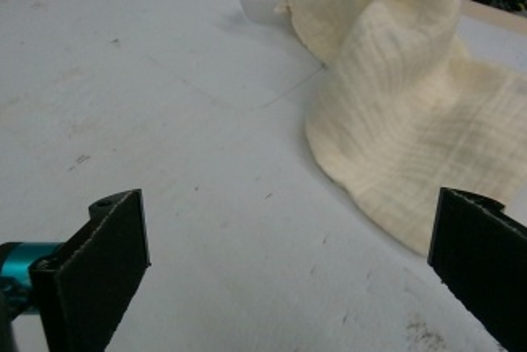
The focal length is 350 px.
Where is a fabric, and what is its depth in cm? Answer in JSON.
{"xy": [427, 118], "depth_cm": 22.3}
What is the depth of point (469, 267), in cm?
8.5
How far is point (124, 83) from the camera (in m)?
0.279
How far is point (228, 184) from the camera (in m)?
0.214
